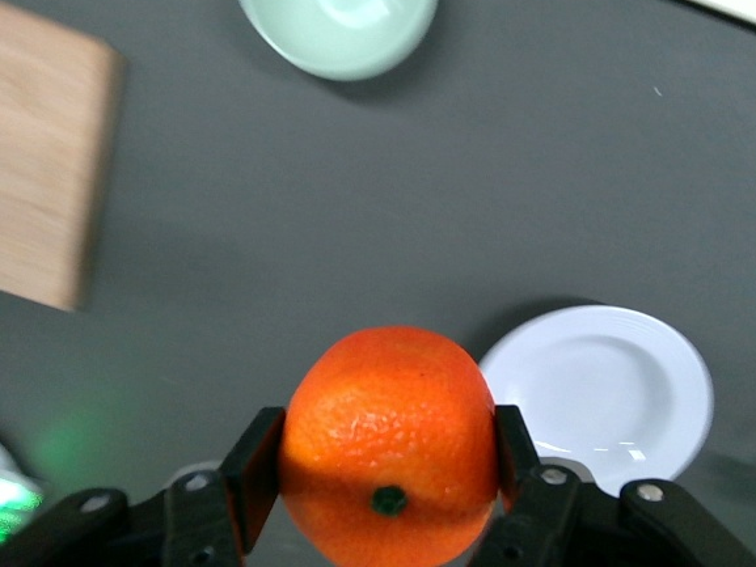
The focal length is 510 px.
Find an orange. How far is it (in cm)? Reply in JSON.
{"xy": [391, 443], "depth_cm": 12.6}
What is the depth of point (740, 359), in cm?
47.5
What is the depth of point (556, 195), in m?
0.434
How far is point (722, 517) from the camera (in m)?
0.527
